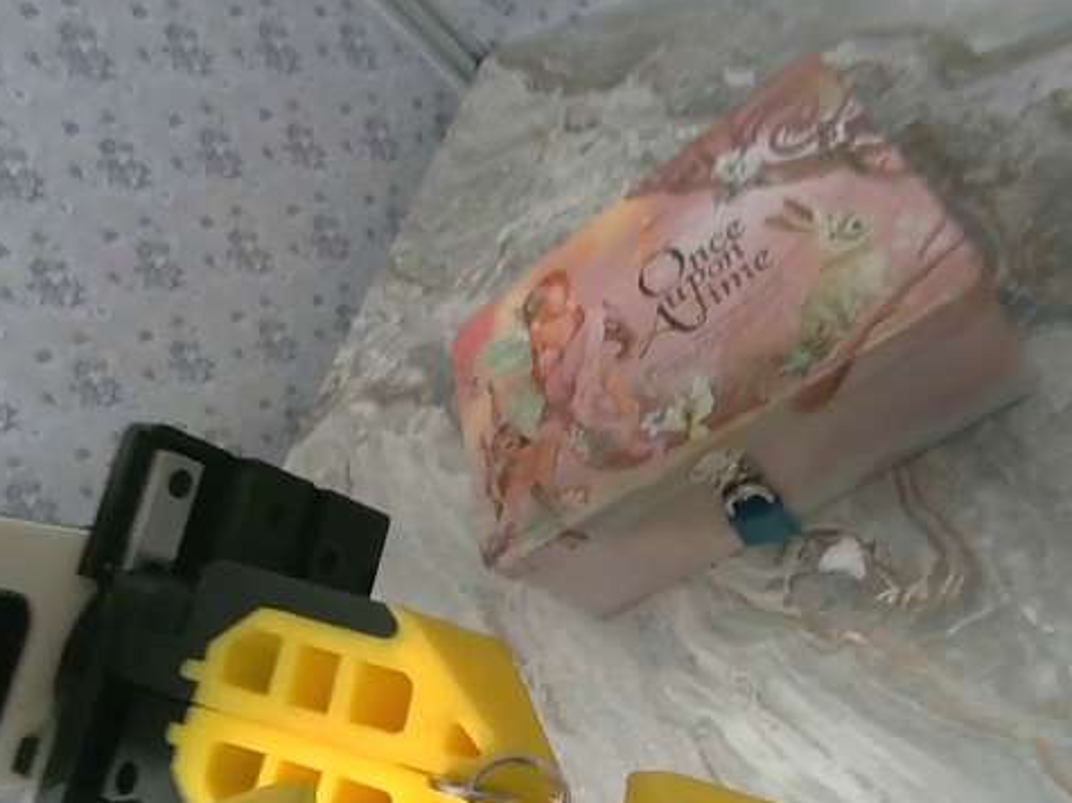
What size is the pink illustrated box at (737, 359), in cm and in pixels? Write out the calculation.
True size ≈ 24.3 cm
Edge pixels: (483, 555), (939, 204)
Size in pixels = sqrt((939 - 483)^2 + (555 - 204)^2) = 575 px
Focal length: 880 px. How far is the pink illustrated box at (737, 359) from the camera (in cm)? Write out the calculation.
Depth = focal length * true size / size in pixels = 880 * 24.3 / 575 = 37.2 cm
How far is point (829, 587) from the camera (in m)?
0.394
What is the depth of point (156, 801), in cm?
15.6
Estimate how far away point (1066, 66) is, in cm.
42.0
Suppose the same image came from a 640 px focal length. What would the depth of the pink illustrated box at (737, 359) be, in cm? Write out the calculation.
Depth = focal length * true size / size in pixels = 640 * 24.3 / 575 = 27.0 cm
